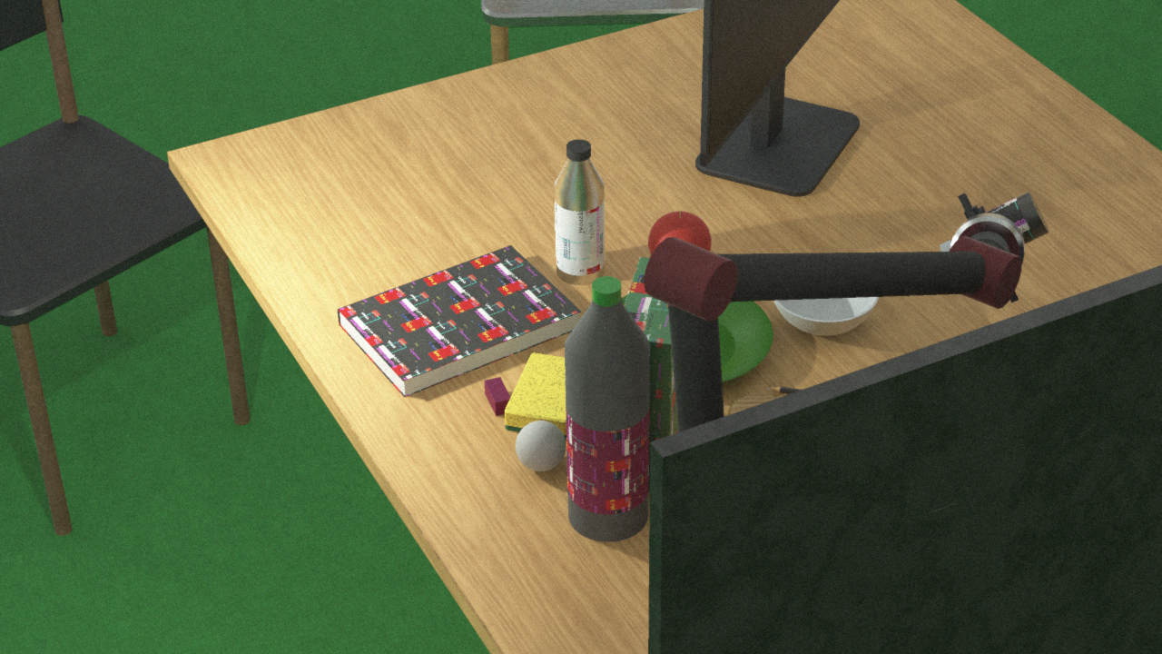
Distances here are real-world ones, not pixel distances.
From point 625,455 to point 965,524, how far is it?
49.5 centimetres

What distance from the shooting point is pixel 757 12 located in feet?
8.83

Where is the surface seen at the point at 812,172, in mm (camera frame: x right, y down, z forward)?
(310, -207, 2861)

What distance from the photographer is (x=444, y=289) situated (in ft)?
8.65

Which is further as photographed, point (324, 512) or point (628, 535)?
point (324, 512)

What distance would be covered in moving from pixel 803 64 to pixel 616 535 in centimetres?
104.4

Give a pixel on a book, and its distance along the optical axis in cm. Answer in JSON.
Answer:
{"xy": [457, 320], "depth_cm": 258.5}

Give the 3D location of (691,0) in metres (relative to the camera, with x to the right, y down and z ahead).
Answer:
(0.205, -0.607, 3.977)

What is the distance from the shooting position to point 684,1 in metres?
3.98

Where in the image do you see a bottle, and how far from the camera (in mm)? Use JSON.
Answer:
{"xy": [607, 419], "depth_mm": 2203}

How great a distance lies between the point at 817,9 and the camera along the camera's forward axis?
114.84 inches

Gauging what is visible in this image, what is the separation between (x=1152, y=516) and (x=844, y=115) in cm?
112.6

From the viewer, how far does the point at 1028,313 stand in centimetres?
174.4

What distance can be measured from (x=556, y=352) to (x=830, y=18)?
2.964 feet

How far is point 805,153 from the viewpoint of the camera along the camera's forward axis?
2.90m

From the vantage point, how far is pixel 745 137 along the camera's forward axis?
2.93 meters

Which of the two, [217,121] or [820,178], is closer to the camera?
[820,178]

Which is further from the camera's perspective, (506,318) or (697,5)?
(697,5)

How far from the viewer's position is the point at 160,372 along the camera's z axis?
385.2 centimetres
